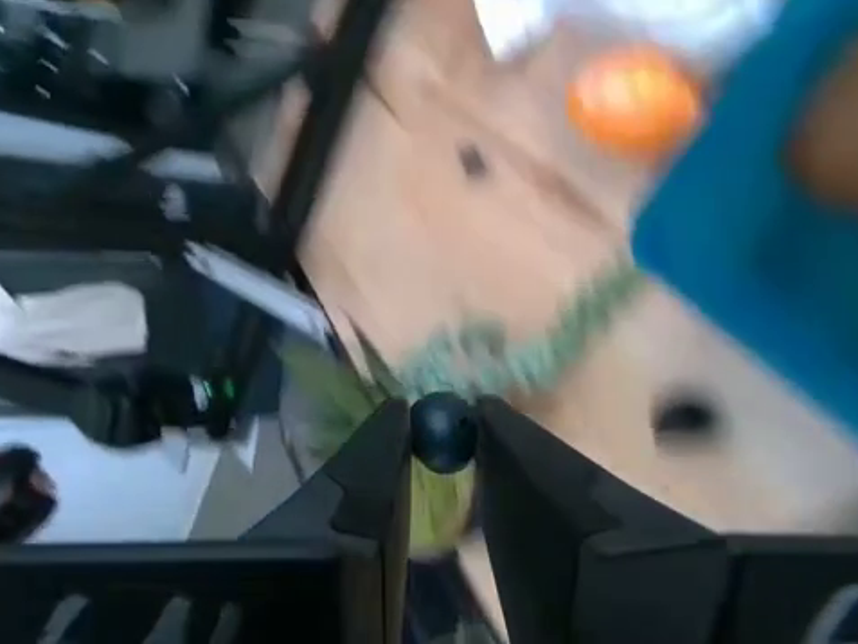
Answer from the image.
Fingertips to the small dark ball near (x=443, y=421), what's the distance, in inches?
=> Something like 0.2 inches.
